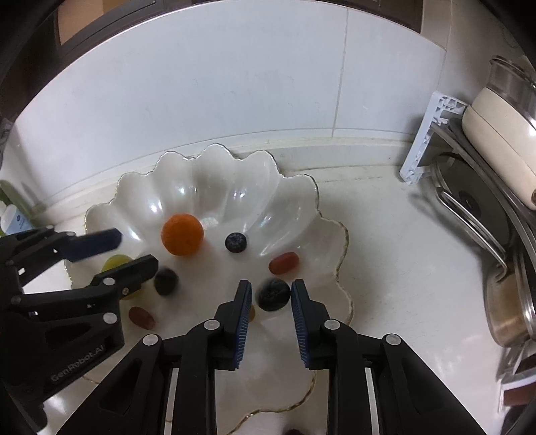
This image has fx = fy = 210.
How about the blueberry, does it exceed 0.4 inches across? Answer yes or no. yes
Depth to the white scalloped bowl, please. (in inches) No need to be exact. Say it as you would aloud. nine inches
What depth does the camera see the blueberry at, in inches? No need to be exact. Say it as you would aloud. eight inches
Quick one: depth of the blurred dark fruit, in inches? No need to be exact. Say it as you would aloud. seven inches
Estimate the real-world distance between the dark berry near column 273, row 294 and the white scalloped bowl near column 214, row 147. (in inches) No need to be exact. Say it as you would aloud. seven inches
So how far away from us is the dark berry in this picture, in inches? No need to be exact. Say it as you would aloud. five inches
